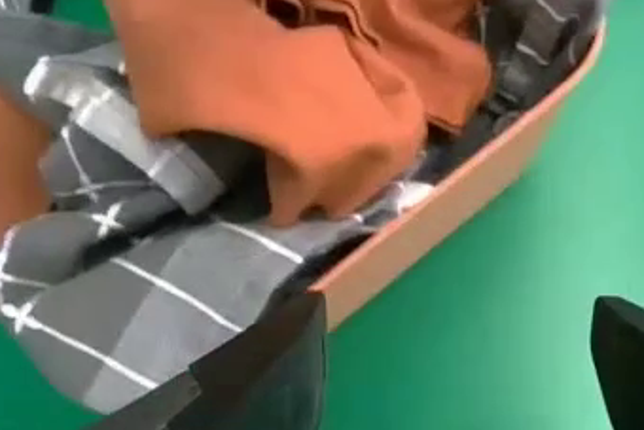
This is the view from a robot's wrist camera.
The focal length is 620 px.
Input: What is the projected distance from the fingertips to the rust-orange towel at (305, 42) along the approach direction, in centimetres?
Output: 12.8
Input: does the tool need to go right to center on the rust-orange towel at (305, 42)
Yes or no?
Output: No.
